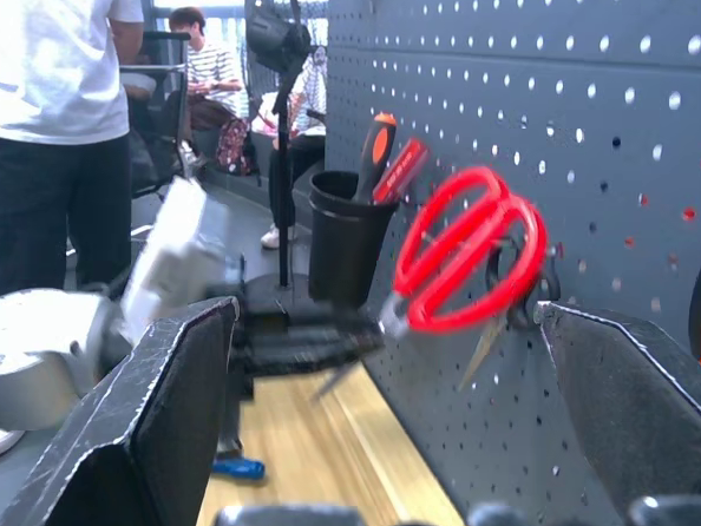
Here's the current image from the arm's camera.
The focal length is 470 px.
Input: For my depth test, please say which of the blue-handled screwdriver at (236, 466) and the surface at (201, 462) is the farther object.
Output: That would be the blue-handled screwdriver at (236, 466).
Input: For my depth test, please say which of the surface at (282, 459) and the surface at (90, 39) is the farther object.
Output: That would be the surface at (90, 39).
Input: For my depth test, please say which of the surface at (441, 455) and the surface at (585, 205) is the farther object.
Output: That would be the surface at (441, 455).
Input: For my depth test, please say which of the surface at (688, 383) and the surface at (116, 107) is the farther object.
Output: That would be the surface at (116, 107).
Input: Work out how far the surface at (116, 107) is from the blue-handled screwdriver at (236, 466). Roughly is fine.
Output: Estimated: 107 cm.
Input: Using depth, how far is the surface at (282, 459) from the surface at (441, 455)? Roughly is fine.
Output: About 16 cm.
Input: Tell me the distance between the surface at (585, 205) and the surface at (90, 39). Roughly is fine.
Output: They're about 119 cm apart.
